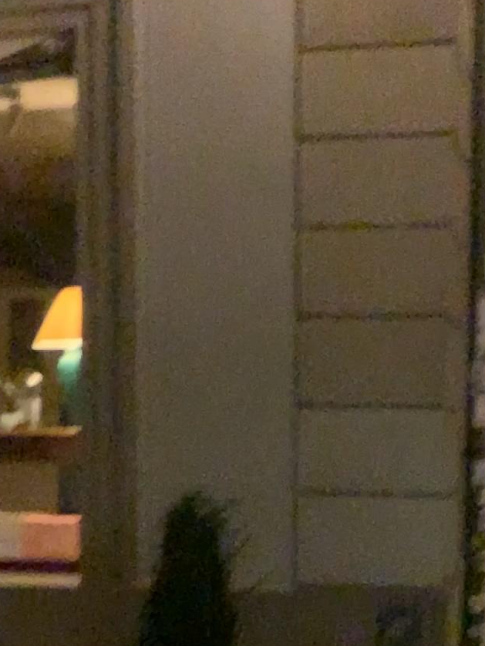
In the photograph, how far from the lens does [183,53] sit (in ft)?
15.2

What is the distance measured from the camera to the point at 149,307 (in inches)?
180

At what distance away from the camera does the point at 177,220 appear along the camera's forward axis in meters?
4.58

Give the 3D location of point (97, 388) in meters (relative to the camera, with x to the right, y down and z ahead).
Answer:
(-0.54, 0.25, 4.61)

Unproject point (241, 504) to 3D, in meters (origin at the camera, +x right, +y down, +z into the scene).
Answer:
(0.00, 0.65, 4.44)

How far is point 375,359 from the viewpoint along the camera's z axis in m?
4.37

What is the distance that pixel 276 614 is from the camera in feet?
14.3

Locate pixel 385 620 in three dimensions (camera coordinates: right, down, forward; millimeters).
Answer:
(502, 1038, 4254)

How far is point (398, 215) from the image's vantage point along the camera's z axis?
4.40 m

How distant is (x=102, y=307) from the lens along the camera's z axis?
15.1 feet

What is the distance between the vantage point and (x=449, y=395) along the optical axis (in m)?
4.42

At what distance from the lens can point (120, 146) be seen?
465 cm
